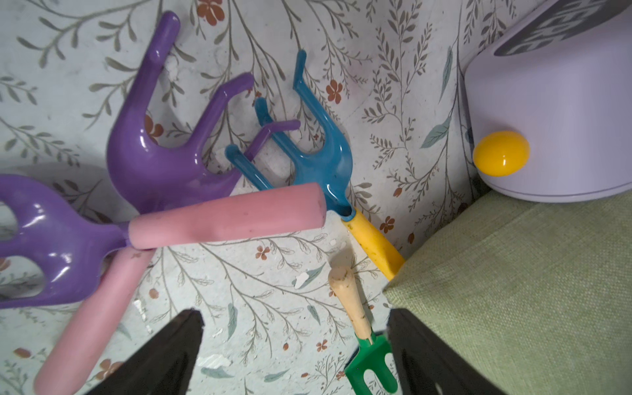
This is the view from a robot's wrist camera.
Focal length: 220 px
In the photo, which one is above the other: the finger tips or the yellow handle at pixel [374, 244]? The yellow handle at pixel [374, 244]
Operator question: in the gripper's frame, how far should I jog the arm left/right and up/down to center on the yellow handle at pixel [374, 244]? 62mm to the right and 29mm down
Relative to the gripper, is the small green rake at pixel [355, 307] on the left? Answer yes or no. No
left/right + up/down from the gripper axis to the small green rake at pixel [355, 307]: 48mm to the right and 79mm down
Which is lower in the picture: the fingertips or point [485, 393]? Point [485, 393]
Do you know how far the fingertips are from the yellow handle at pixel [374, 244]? About 109mm
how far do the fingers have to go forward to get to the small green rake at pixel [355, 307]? About 67mm
